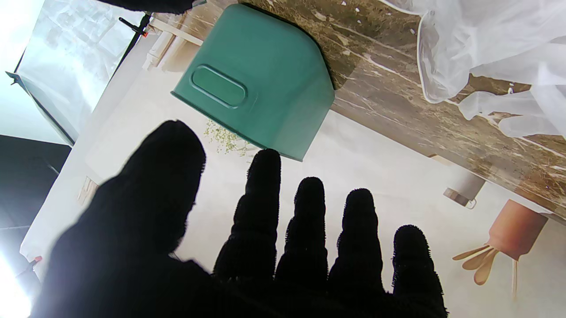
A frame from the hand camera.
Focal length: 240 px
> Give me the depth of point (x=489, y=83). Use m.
0.189 m
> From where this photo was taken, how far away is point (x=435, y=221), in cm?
52.0 cm
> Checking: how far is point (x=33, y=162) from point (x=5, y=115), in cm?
54.8 cm
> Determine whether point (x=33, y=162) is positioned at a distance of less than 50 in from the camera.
no
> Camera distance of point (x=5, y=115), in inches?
81.4 in
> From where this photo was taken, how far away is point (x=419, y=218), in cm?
53.2 cm
